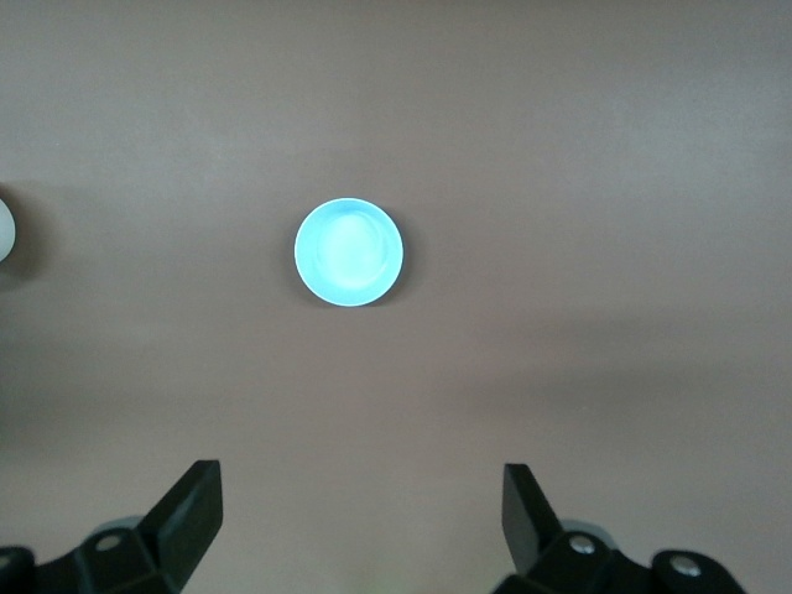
Say the move that gets the fingers lined up with the blue bowl near (348, 246). Move 4.5 centimetres to the left and 7.4 centimetres up to align with the blue bowl near (348, 246).
How far does the hand need to go straight ahead to be even with the blue bowl near (348, 246)? About 41.6 centimetres.
